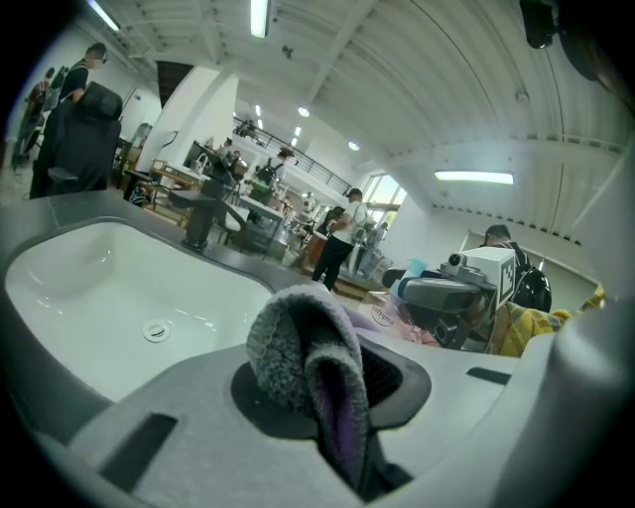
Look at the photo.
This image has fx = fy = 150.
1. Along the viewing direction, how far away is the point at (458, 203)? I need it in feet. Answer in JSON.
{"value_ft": 8.6}
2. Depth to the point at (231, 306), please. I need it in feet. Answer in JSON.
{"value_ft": 0.7}
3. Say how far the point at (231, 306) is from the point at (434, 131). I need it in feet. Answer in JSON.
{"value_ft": 9.1}
